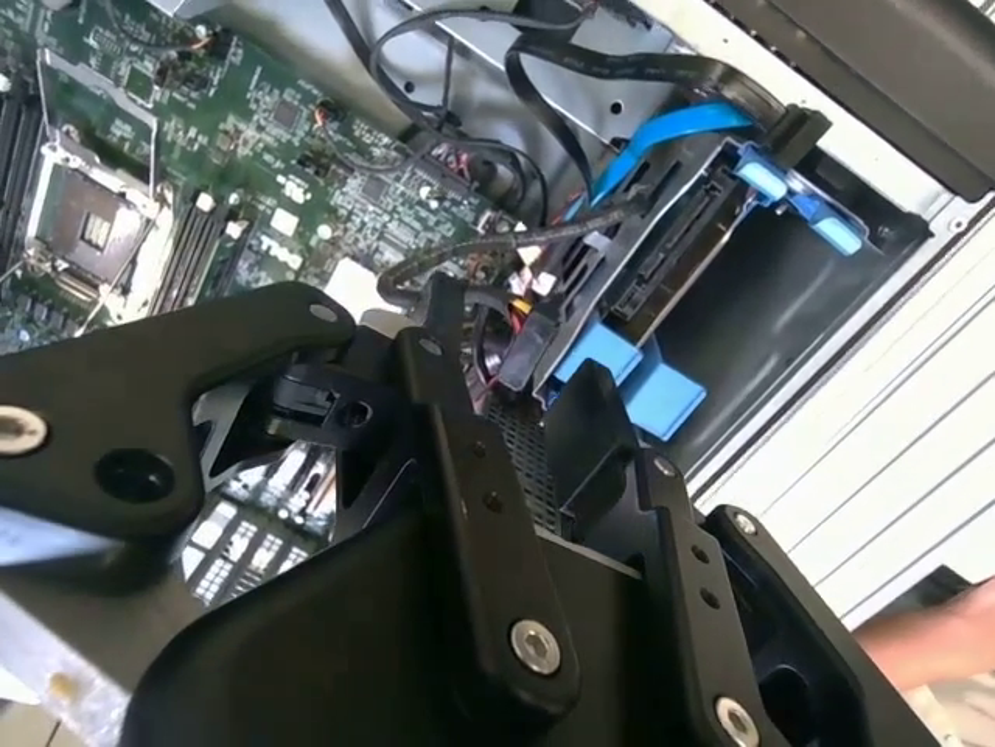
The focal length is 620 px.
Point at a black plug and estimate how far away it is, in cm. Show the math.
Pixel: (796, 125)
Edges: (777, 120), (810, 148)
Size in the image = sqrt((810 - 777)^2 + (148 - 120)^2) = 43 px
Real size: about 1.1 cm
Depth = focal length * real size / size in the image = 620 * 1.1 / 43 = 15.9 cm
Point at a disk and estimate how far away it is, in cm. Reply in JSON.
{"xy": [672, 268], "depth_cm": 21.5}
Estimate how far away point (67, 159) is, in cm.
34.6
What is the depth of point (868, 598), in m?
0.46
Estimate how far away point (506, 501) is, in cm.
8.4
